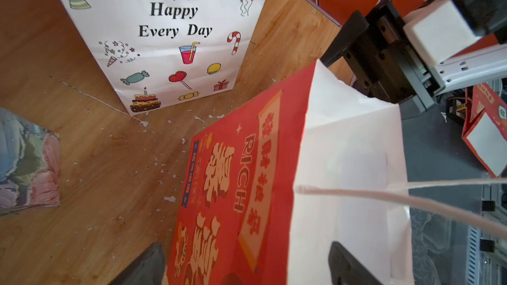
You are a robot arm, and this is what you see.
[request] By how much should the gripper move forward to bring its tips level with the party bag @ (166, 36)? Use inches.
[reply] 8.2 inches
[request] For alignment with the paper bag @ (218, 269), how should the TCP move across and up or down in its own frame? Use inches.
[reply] left by 0.7 inches, down by 1.8 inches
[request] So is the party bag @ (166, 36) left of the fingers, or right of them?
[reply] left
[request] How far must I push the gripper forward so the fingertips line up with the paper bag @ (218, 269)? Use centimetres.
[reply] 1.8 centimetres
